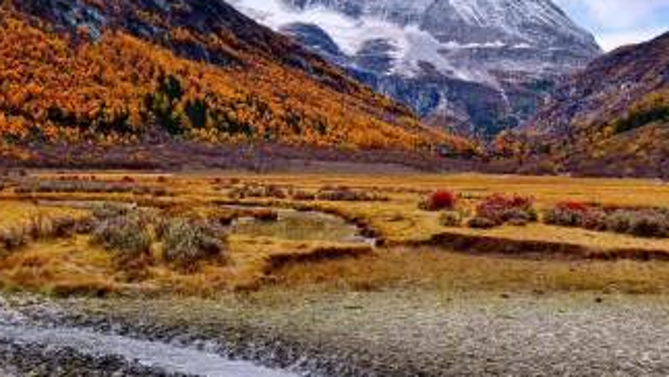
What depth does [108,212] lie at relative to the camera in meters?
56.0

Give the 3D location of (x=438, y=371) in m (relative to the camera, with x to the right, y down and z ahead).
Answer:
(2.82, 5.16, 24.06)

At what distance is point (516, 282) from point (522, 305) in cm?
475

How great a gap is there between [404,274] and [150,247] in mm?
13084

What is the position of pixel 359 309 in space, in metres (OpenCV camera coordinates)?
(0.86, 4.66, 32.32)

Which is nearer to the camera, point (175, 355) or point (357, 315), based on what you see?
point (175, 355)

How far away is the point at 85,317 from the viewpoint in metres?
30.5

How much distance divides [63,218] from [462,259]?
2401cm

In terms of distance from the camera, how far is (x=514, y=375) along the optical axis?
78.2ft

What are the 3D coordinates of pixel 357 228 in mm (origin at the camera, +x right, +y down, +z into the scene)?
(1426, 2804, 58146)

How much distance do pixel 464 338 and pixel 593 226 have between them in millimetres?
32808

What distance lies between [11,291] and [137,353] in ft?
38.9

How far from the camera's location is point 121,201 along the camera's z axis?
71.8 meters

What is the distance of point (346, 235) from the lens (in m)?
54.1

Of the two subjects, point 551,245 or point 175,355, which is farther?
point 551,245

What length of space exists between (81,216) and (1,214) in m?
8.32

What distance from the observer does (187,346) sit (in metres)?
26.9

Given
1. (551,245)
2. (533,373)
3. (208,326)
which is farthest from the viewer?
(551,245)

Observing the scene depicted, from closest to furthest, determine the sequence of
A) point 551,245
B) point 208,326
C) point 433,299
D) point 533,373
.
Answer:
point 533,373 → point 208,326 → point 433,299 → point 551,245

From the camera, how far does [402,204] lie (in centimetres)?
7590

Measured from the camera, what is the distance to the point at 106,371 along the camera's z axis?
23134mm

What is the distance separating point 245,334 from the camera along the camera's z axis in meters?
28.2

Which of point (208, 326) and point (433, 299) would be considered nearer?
point (208, 326)
